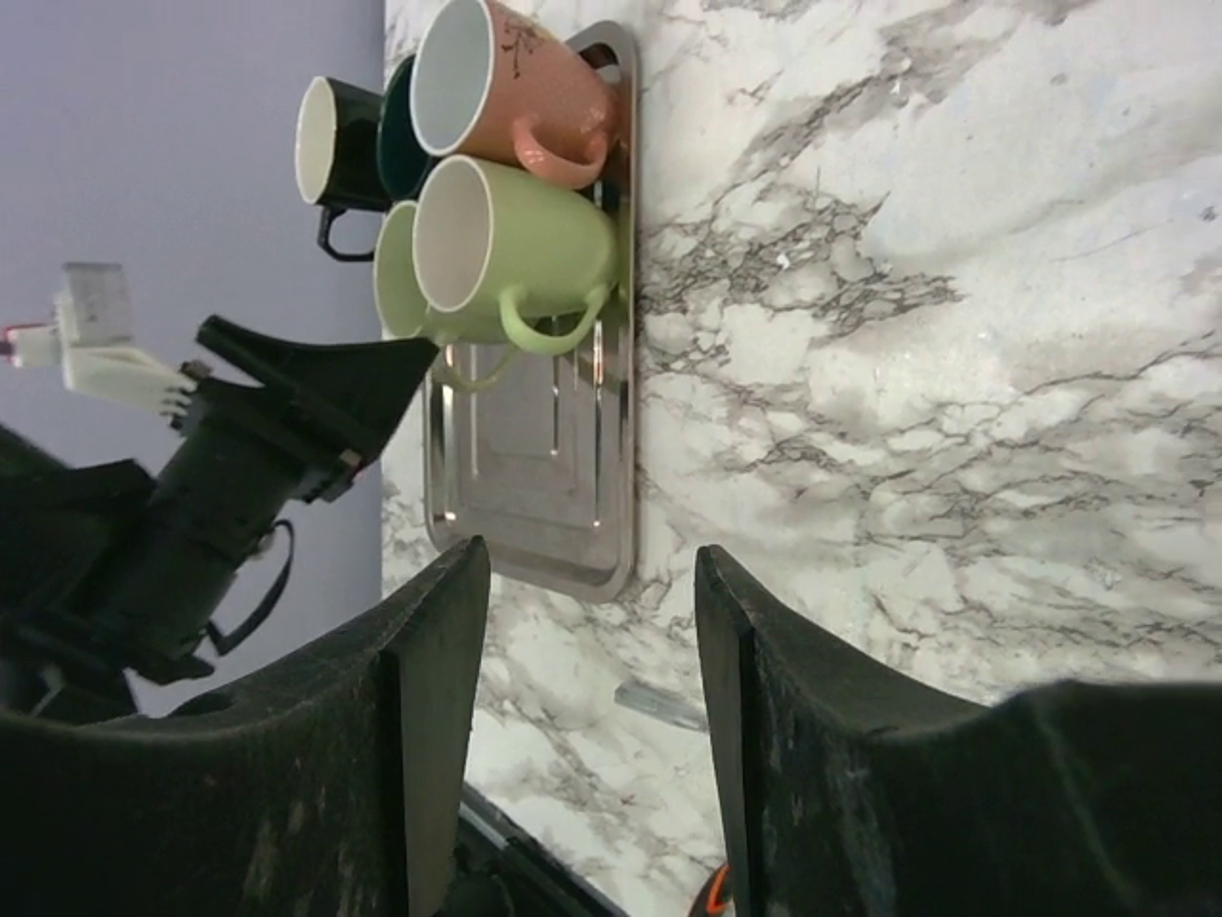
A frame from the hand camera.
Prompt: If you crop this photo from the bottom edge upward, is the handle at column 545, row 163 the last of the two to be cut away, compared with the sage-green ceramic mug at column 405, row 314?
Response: yes

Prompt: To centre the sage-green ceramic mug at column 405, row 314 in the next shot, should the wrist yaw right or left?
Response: left

